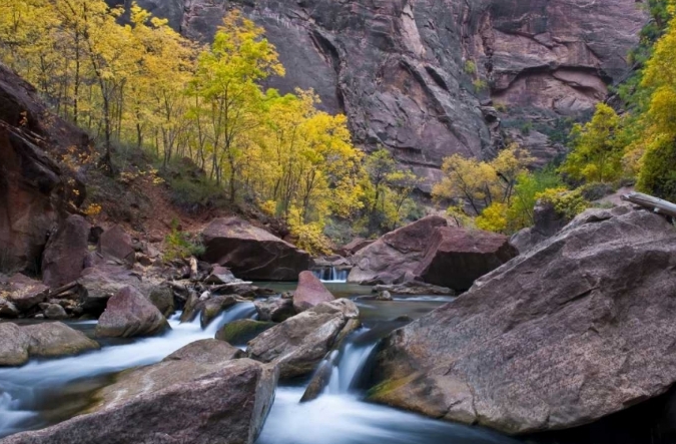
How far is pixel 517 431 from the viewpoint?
6000mm

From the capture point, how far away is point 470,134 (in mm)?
69052

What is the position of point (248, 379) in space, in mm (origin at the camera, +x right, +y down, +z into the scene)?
(-958, 1690, 5250)

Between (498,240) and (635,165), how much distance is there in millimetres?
10447

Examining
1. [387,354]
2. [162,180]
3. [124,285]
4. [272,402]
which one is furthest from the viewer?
[162,180]

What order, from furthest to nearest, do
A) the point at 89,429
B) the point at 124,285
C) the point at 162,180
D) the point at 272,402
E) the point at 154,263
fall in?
the point at 162,180 → the point at 154,263 → the point at 124,285 → the point at 272,402 → the point at 89,429

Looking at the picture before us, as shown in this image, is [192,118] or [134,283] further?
[192,118]

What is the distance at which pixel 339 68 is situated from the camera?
199ft

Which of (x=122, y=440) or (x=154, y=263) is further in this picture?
(x=154, y=263)

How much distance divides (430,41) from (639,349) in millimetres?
70703

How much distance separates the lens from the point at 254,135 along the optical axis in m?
27.7

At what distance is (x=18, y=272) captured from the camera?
13.9 meters

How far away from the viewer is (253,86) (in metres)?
23.8

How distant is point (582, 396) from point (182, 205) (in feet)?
69.6

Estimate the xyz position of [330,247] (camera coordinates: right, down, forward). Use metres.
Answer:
(-0.50, 1.76, 34.37)

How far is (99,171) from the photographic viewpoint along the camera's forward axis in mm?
21556

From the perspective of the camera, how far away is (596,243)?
7458 mm

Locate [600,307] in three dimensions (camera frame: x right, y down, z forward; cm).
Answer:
(349, 113, 654)

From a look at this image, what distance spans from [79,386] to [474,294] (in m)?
6.56

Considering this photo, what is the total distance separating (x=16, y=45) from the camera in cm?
2052

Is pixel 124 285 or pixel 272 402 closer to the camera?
pixel 272 402

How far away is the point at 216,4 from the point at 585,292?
184ft

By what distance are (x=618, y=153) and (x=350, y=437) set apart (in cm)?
2867
